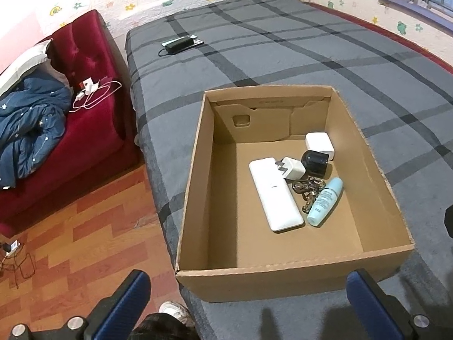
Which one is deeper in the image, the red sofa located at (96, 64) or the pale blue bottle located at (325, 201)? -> The red sofa
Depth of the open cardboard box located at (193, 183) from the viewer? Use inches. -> 9.8 inches
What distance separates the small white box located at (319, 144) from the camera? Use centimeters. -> 38.6 centimeters
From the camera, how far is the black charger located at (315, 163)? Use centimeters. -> 35.2 centimeters
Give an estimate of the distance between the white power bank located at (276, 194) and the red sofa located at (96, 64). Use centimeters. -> 155.2 centimeters
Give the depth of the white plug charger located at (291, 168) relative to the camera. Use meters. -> 0.346 meters
